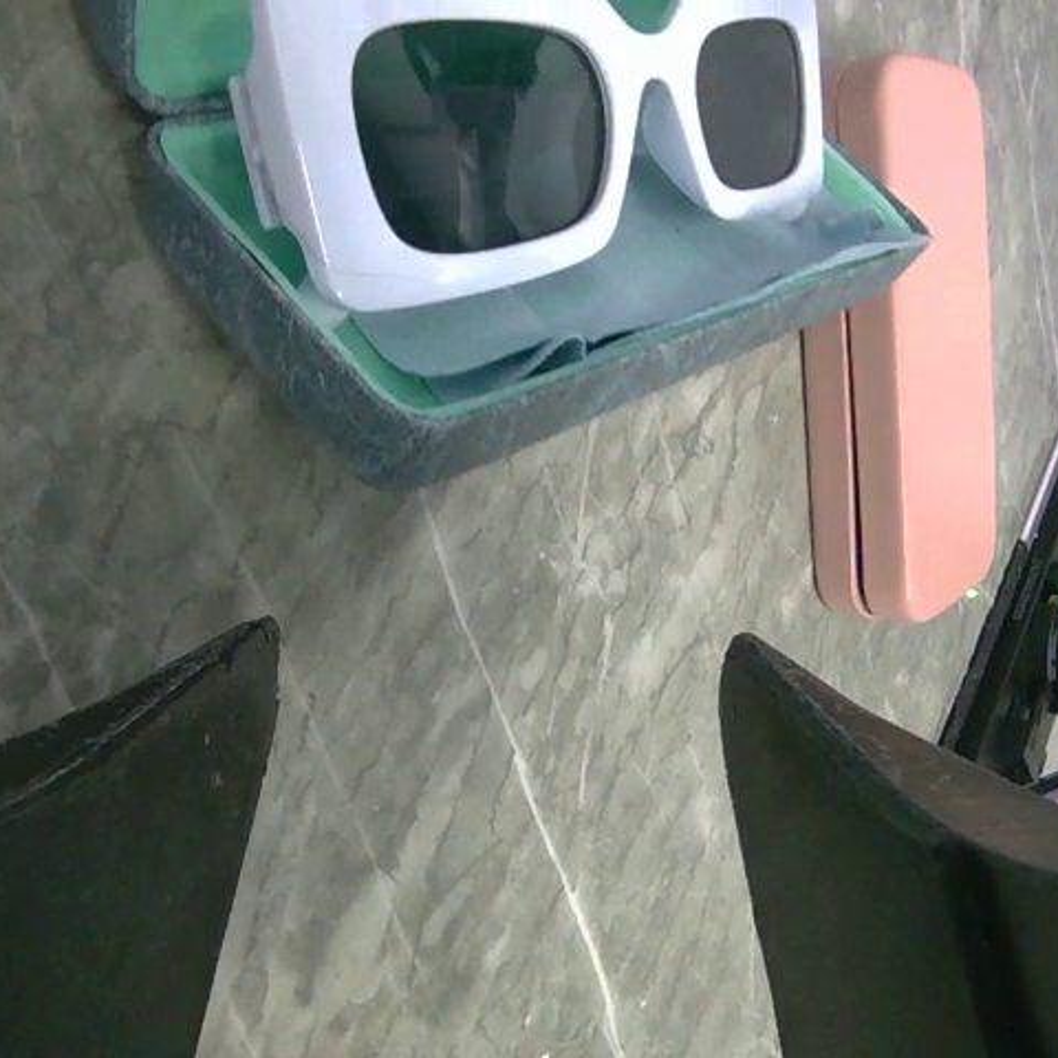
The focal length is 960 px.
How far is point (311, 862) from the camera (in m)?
0.18
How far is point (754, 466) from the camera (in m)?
0.27
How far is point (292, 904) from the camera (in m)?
0.17
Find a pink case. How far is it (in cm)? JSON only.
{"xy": [898, 358], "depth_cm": 26.5}
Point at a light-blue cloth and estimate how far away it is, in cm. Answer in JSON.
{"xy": [684, 263], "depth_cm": 16.9}
